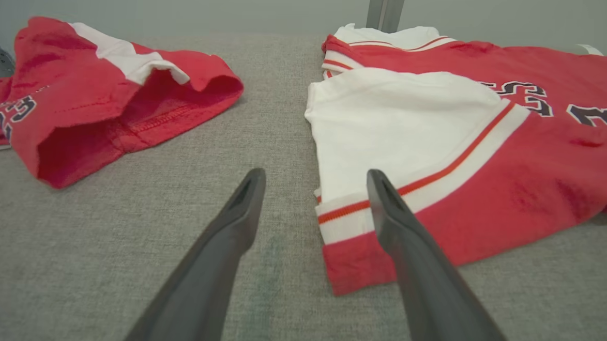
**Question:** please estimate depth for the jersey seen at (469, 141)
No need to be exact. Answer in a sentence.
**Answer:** The camera is separated from the jersey seen at (469, 141) by 6 inches.

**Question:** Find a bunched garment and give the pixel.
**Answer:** (96, 100)

